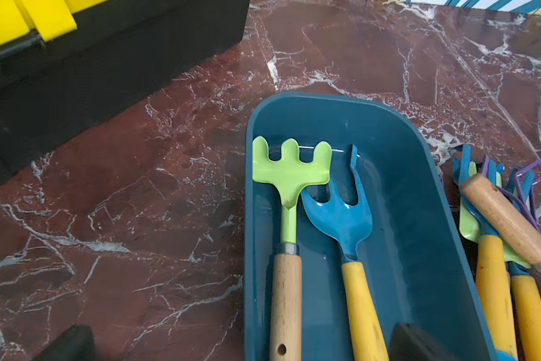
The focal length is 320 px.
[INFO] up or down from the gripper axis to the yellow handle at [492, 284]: down
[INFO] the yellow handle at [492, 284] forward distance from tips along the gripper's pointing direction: 0.122 metres
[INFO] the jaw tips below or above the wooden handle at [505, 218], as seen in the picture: below
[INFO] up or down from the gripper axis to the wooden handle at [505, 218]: down
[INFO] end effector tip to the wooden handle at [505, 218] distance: 0.292 metres
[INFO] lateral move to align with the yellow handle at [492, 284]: right: 0.204 metres
